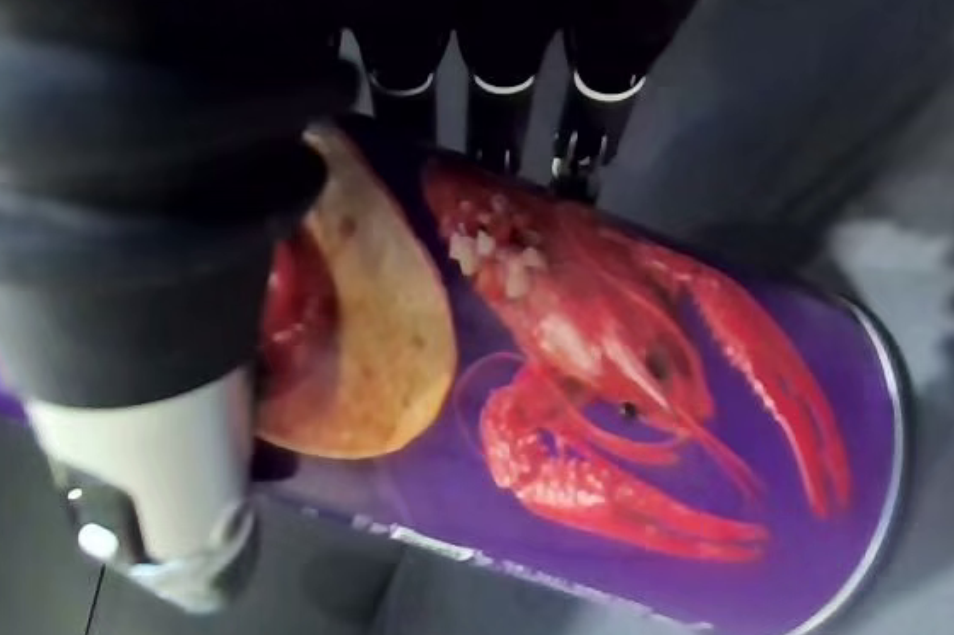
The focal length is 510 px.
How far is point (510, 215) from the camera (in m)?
0.09
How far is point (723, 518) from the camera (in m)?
0.09
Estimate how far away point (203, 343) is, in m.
0.06
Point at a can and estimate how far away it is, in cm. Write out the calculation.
Position in the image: (520, 387)
Edge pixels: (519, 575), (633, 229)
Apparent size = sqrt((633 - 519)**2 + (575 - 229)**2) = 364 px
Physical size ~ 6.7 cm
Distance = focal length * physical size / apparent size = 510 * 6.7 / 364 = 9.4 cm
